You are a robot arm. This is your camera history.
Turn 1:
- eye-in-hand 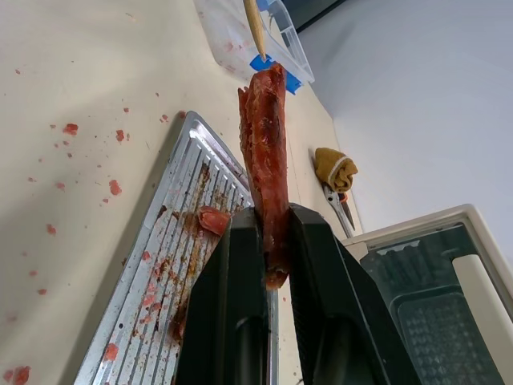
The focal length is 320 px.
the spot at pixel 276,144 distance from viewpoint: 0.09 metres.
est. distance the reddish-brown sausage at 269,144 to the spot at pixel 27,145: 0.12 metres.
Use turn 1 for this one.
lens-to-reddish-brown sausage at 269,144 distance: 0.09 metres.
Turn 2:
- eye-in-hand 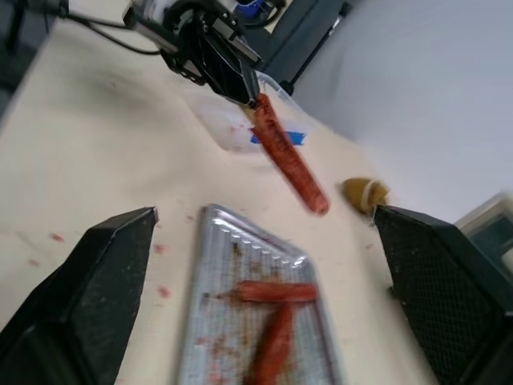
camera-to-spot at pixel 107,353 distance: 0.07 metres.
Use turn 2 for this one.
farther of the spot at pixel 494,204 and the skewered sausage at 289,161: The spot at pixel 494,204.
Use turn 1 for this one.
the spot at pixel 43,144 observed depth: 0.15 metres.
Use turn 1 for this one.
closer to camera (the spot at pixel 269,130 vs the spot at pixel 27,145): The spot at pixel 269,130.
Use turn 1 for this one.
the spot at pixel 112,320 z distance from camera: 0.14 metres.
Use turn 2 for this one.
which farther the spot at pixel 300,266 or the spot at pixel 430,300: The spot at pixel 300,266.
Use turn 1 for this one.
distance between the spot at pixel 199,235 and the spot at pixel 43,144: 0.11 metres.
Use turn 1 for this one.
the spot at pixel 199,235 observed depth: 0.22 metres.
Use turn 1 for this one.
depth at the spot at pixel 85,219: 0.15 metres.
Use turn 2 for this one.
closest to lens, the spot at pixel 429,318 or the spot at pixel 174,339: The spot at pixel 429,318.
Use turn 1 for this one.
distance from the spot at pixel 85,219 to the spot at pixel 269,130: 0.11 metres.
